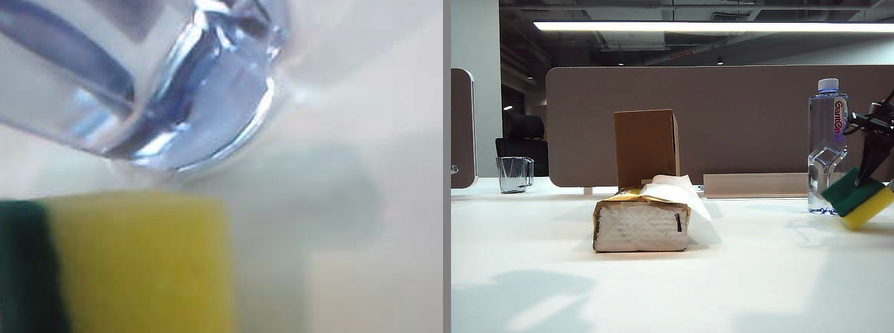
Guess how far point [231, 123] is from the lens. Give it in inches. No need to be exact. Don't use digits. Six inches
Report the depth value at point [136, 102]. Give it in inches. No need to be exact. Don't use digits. Five inches
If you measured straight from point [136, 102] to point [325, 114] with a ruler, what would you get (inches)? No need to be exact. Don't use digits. Two inches
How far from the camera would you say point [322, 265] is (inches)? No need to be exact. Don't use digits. Six inches
